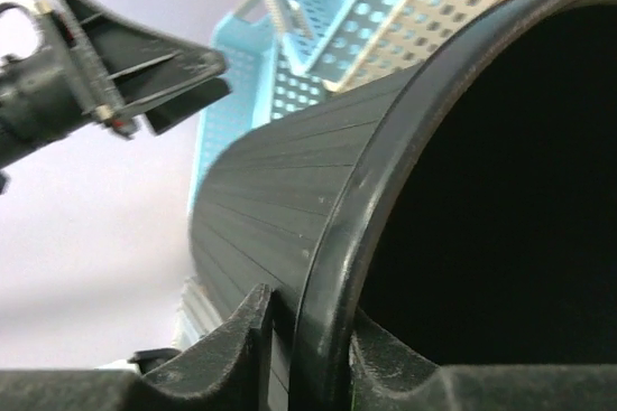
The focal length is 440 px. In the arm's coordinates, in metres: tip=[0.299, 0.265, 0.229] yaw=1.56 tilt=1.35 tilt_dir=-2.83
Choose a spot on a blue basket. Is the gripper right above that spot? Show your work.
Blue basket: at (327, 11)
Going straight down, the gripper lands at: (509, 316)
Error right in the image ~ -0.166 m
Error up in the image ~ 0.334 m
Image right, in the arm's axes = (cos(yaw), sin(yaw)) = (cos(1.56), sin(1.56)) = (0.011, 1.000)
Image up, in the arm's axes = (-sin(yaw), cos(yaw)) = (-1.000, 0.011)
Move = error right * image right + error up * image up = -0.166 * (0.011, 1.000) + 0.334 * (-1.000, 0.011) = (-0.336, -0.162) m
Target = tip + move = (0.299, 0.265) + (-0.336, -0.162) = (-0.037, 0.103) m
Distance to move = sqrt((-0.336)**2 + (-0.162)**2) = 0.373 m
Lined up (within 0.02 m)? 0.373 >= 0.02, so no
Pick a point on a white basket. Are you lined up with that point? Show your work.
White basket: at (442, 0)
Going straight down, the gripper lands at: (509, 316)
Error right in the image ~ -0.030 m
Error up in the image ~ 0.235 m
Image right, in the arm's axes = (cos(yaw), sin(yaw)) = (cos(1.56), sin(1.56)) = (0.011, 1.000)
Image up, in the arm's axes = (-sin(yaw), cos(yaw)) = (-1.000, 0.011)
Move = error right * image right + error up * image up = -0.030 * (0.011, 1.000) + 0.235 * (-1.000, 0.011) = (-0.235, -0.027) m
Target = tip + move = (0.299, 0.265) + (-0.235, -0.027) = (0.064, 0.238) m
Distance to move = sqrt((-0.235)**2 + (-0.027)**2) = 0.237 m
Lined up (within 0.02 m)? 0.237 >= 0.02, so no
